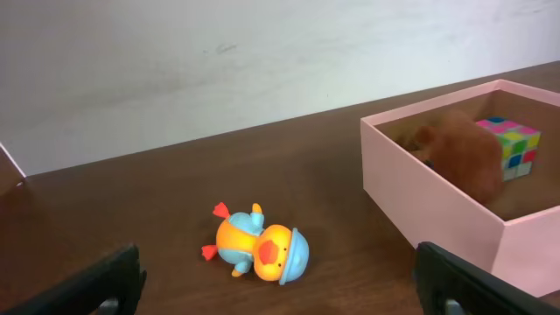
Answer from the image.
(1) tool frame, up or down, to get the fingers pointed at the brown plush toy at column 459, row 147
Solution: Down
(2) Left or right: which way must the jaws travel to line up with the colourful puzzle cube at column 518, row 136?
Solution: Right
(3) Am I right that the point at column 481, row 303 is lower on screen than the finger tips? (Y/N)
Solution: Y
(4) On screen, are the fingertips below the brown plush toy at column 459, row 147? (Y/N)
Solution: Y
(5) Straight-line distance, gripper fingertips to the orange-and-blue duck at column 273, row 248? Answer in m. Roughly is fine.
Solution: 0.18 m
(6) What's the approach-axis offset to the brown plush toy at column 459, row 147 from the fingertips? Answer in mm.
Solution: 192 mm
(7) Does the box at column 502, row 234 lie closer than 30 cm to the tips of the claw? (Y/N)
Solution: Y
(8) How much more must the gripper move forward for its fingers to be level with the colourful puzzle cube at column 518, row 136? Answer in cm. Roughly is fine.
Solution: 22 cm
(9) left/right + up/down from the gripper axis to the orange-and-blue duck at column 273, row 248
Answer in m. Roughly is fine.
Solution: 0.01 m left / 0.12 m down
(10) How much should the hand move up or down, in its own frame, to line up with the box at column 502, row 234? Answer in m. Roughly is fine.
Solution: 0.05 m down
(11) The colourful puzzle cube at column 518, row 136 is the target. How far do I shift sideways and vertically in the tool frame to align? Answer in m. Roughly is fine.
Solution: 0.26 m right / 0.04 m down
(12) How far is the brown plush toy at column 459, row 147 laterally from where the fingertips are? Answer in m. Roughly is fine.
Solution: 0.18 m right
